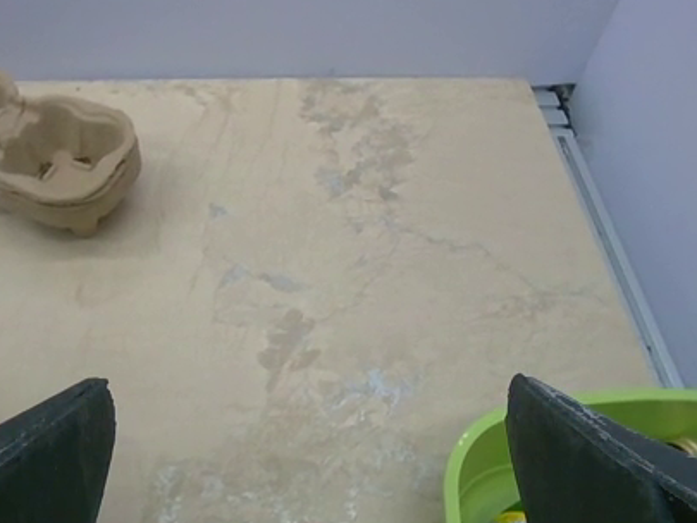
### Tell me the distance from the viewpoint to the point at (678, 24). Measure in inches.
24.0 inches.

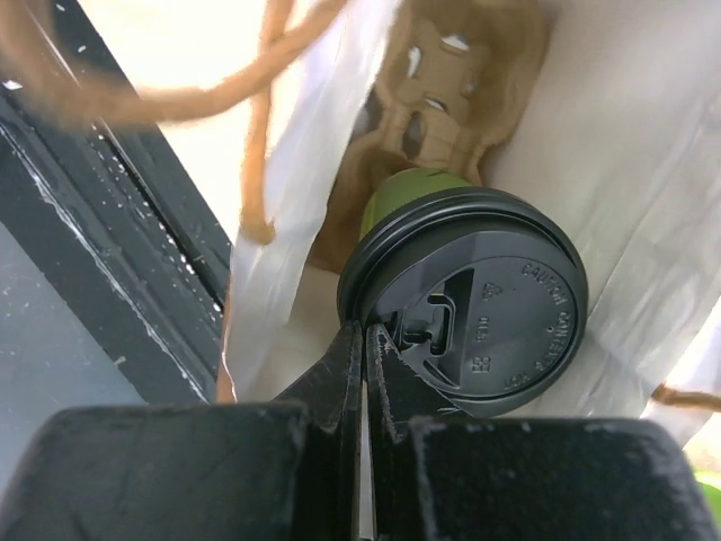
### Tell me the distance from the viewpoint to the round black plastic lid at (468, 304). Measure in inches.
5.6 inches.

